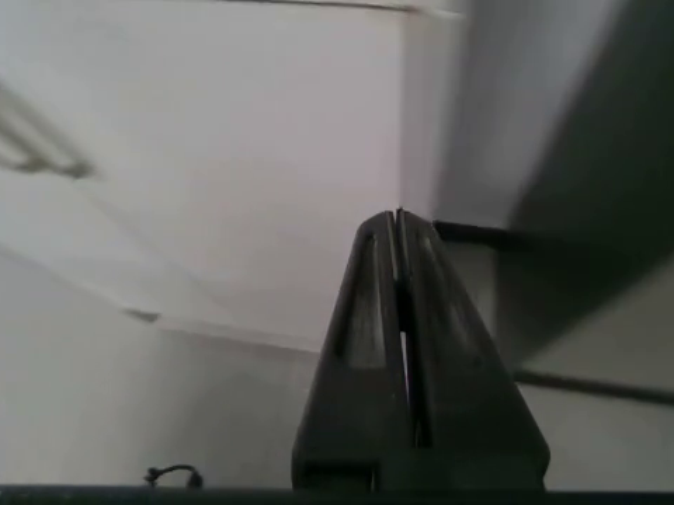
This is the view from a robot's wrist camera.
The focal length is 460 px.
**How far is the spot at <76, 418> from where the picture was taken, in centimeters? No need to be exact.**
I'd say 93 centimeters.

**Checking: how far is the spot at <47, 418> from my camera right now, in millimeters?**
Depth: 936 millimeters.

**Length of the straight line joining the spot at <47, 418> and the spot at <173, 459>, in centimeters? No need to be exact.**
They're about 27 centimeters apart.

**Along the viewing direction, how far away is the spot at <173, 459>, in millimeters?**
It's about 889 millimeters away.

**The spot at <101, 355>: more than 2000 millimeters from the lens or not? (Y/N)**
N

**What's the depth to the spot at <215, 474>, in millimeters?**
882 millimeters.

